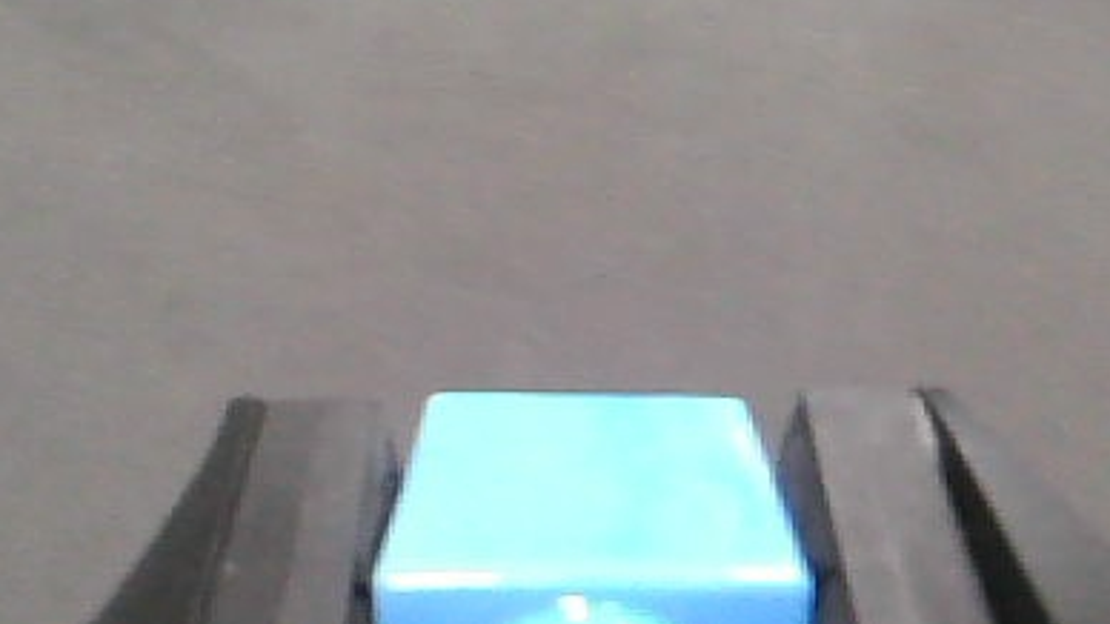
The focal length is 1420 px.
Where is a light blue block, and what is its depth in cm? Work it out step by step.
Location: (593, 565)
Opposite edges: (375, 616), (807, 623)
Apparent span = √((807 - 375)² + (623 - 616)²) = 432 px
Actual span ≈ 2.8 cm
Depth = focal length · actual span / apparent span = 1420 · 2.8 / 432 = 9.2 cm
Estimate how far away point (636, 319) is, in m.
0.607
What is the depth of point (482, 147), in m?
0.698
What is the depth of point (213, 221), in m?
0.645
